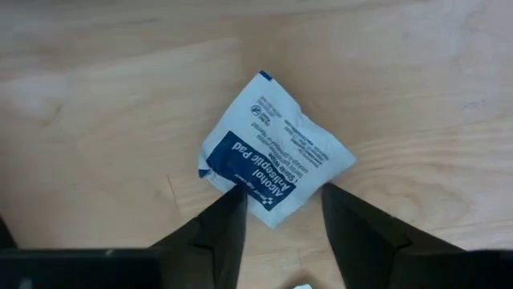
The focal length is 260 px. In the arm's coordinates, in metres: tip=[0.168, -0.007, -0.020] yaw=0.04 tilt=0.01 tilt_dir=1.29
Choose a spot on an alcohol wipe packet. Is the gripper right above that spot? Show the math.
Alcohol wipe packet: at (269, 152)
Where the gripper would land: (282, 192)
Gap right in the picture ~ -0.006 m
Gap up in the picture ~ 0.023 m
Picture right, in the arm's axes = (cos(yaw), sin(yaw)) = (cos(0.04), sin(0.04)) = (0.999, 0.040)
Picture up, in the arm's axes = (-sin(yaw), cos(yaw)) = (-0.040, 0.999)
Move = gap right * picture right + gap up * picture up = -0.006 * (0.999, 0.040) + 0.023 * (-0.040, 0.999) = (-0.007, 0.023) m
New position = tip + move = (0.168, -0.007) + (-0.007, 0.023) = (0.161, 0.016) m
Distance to move = sqrt((-0.007)**2 + 0.023**2) = 0.024 m
Lined up (within 0.02 m)? 0.024 >= 0.02, so no
